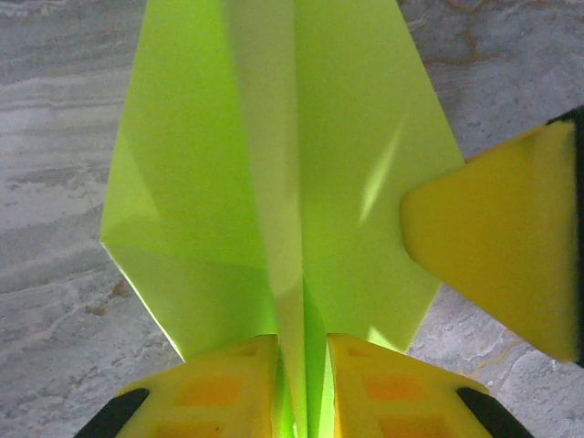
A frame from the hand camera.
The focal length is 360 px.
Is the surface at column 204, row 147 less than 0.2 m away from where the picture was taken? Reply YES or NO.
YES
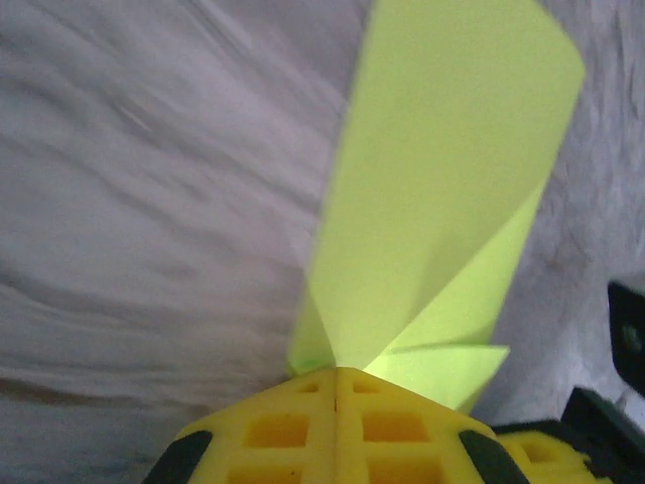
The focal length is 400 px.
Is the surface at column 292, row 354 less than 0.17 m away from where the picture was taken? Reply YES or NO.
YES
